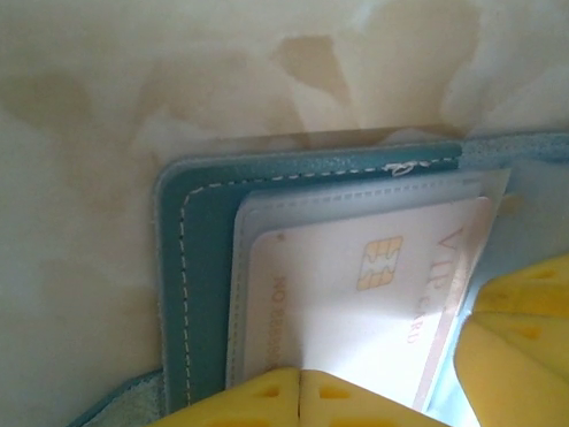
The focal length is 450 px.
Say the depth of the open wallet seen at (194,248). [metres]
About 0.071 m
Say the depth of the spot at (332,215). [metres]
About 0.077 m
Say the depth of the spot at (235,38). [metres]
About 0.062 m
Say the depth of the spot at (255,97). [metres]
About 0.067 m
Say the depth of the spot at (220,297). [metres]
About 0.077 m
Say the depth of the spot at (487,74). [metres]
About 0.087 m
